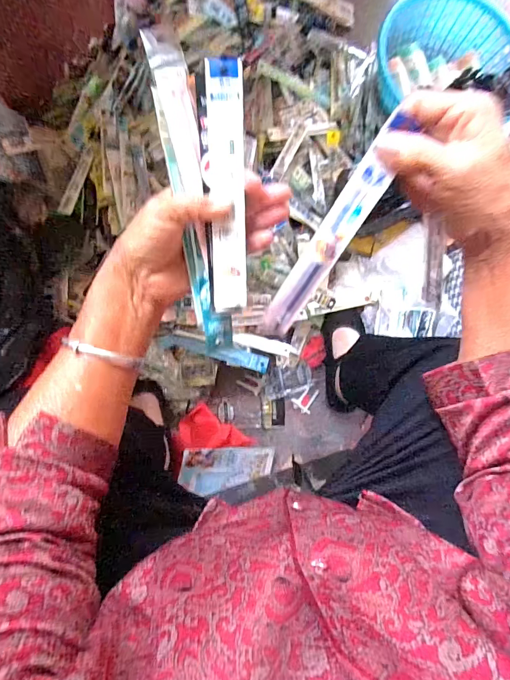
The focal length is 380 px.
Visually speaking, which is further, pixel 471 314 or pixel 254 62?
pixel 254 62

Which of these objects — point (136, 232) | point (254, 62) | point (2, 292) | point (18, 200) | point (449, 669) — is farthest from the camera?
point (254, 62)

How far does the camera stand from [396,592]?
19.5cm

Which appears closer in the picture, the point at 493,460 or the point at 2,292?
the point at 493,460

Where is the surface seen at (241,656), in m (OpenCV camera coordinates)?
(-0.006, 0.145, 0.173)

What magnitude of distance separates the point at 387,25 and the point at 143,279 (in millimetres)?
844

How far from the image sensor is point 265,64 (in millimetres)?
765

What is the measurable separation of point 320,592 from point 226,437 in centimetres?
50.3

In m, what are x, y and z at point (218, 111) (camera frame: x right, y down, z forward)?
(-0.026, -0.167, 0.276)

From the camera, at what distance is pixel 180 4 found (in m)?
0.704

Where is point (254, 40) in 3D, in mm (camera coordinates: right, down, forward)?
(-1, -610, 766)

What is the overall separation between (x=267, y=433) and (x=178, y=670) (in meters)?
0.590

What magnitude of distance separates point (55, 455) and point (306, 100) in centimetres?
83.7

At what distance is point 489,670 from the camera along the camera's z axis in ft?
0.497

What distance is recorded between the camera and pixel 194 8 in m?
0.704

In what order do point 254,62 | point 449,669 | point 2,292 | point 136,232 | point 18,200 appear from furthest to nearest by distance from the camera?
point 254,62, point 18,200, point 2,292, point 136,232, point 449,669

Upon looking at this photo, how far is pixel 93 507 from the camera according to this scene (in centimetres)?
26.5

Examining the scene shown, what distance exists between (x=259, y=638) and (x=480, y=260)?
268 mm

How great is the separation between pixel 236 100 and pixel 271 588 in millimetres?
321

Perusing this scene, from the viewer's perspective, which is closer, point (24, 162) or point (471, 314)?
point (471, 314)

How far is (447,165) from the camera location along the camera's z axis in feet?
0.733

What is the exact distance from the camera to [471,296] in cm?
28.3

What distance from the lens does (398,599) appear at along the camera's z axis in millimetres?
191
